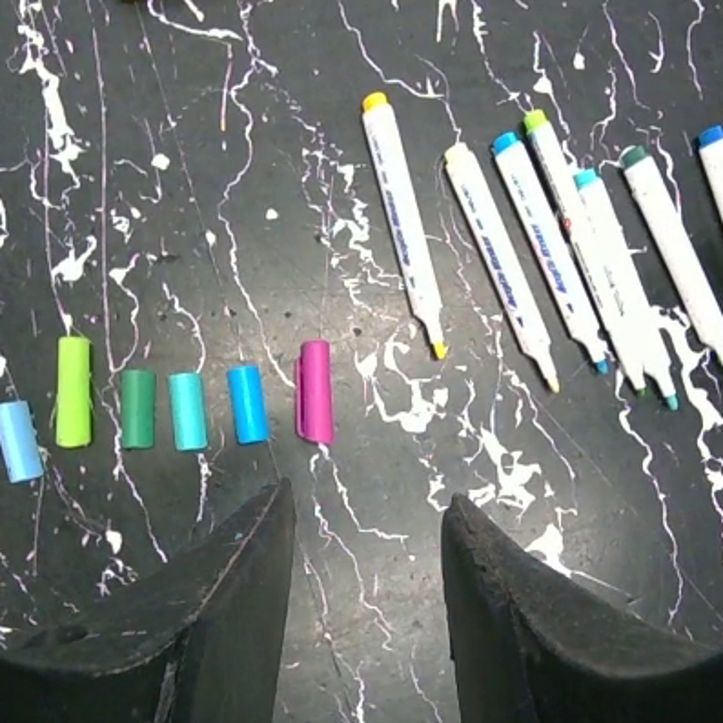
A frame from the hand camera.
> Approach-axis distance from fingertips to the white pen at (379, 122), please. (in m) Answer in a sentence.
In the gripper's forward direction, the gap from the tips to the white pen at (379, 122) measures 0.198 metres.
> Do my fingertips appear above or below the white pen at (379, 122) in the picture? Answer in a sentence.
The fingertips appear below the white pen at (379, 122) in the picture.
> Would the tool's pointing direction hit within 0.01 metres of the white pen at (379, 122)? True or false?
False
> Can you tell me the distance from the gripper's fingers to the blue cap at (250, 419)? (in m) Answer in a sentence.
Measured from the fingertips, the blue cap at (250, 419) is 0.145 metres away.
